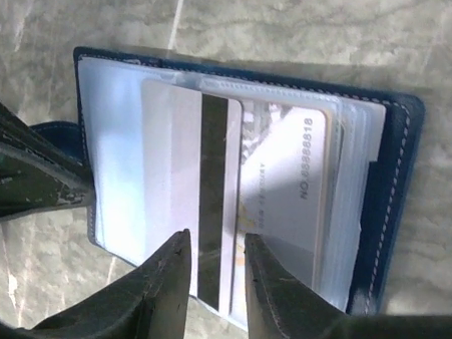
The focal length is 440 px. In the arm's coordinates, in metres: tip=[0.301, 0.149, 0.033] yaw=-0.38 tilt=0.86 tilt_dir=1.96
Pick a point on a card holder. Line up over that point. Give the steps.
Card holder: at (386, 187)
Going straight down, the gripper lands at: (260, 221)
Error right in the image ≈ 0.049 m
Error up in the image ≈ 0.023 m
Image right, in the arm's axes = (cos(yaw), sin(yaw)) = (cos(-0.38), sin(-0.38)) = (0.929, -0.371)
Image up, in the arm's axes = (-sin(yaw), cos(yaw)) = (0.371, 0.929)
Move = error right · image right + error up · image up = 0.049 · (0.929, -0.371) + 0.023 · (0.371, 0.929) = (0.054, 0.003) m
Goal = tip + move = (0.301, 0.149) + (0.054, 0.003) = (0.355, 0.152) m
Distance to move = √(0.054² + 0.003²) = 0.054 m
Lined up to begin with (within 0.02 m)? 0.054 ≥ 0.02, so no
